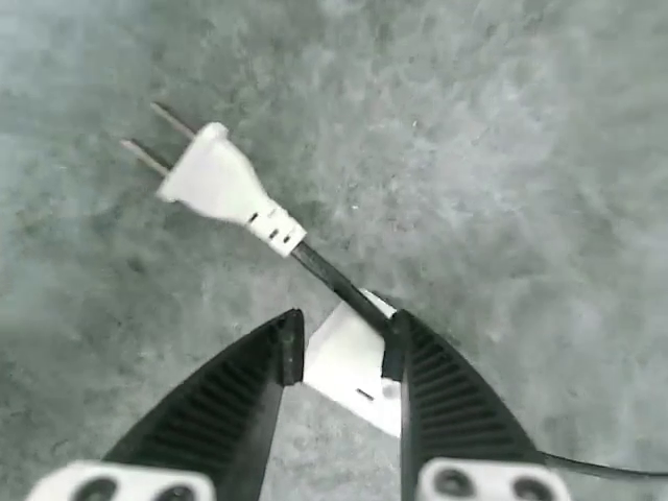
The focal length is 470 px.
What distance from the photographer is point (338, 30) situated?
123 millimetres

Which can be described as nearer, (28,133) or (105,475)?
(105,475)

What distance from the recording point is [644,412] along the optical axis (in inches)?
6.76

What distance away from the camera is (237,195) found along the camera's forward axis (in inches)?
5.08

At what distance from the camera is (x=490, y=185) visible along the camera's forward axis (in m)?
0.138

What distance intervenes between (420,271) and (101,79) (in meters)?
0.105

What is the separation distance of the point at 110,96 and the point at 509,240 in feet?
0.399

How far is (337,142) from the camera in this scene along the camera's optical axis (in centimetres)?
13.3

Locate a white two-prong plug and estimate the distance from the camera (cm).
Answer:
(215,179), 12.6 cm

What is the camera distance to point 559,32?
124 mm

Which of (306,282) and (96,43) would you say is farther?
(306,282)

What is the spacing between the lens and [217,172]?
0.125m

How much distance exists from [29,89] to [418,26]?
105mm

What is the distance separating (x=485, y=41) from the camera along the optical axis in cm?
12.4

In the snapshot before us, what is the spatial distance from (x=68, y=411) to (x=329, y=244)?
0.114m

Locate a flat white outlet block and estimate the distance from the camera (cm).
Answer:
(350, 365), 15.6 cm

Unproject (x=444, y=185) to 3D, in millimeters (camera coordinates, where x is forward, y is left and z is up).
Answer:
(138, -30, 19)

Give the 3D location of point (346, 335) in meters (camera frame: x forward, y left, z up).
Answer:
(0.154, -0.001, -0.028)
